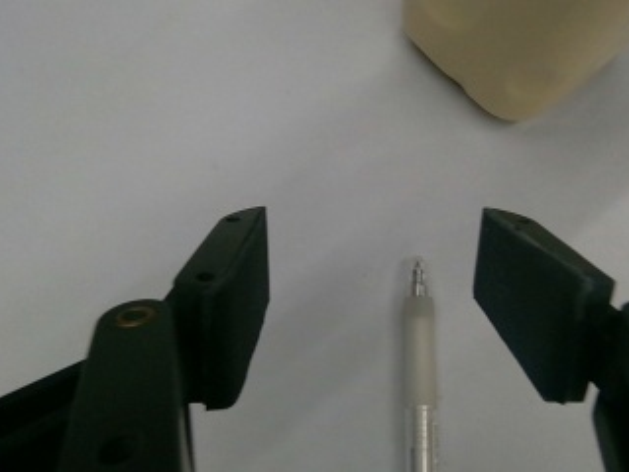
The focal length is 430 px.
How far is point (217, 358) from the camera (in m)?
0.075
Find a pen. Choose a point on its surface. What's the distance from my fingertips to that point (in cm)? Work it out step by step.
Where the fingertips would meet: at (384, 243), depth ~ 11.2 cm
Pen: at (419, 362), depth ~ 16.0 cm
Forward = object depth - fingertip depth = 16.0 - 11.2 = 4.8 cm
Right of the fingertips ~ 1.8 cm
Down from the fingertips ~ 4.5 cm
Distance = sqrt(forward**2 + right**2 + down**2) = sqrt(4.8**2 + 1.8**2 + 4.5**2) = 6.8 cm
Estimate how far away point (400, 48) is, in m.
0.200
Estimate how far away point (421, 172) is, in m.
0.185
